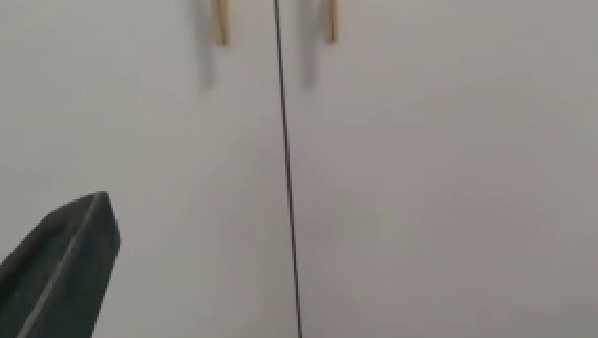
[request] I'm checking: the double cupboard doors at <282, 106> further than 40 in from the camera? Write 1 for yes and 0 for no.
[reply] 0
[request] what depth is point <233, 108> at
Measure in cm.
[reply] 59.9 cm
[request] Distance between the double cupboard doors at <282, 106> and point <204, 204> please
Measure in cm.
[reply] 12.5 cm
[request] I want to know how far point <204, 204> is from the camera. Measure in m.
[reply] 0.651 m
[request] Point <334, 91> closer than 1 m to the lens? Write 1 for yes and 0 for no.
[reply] 1
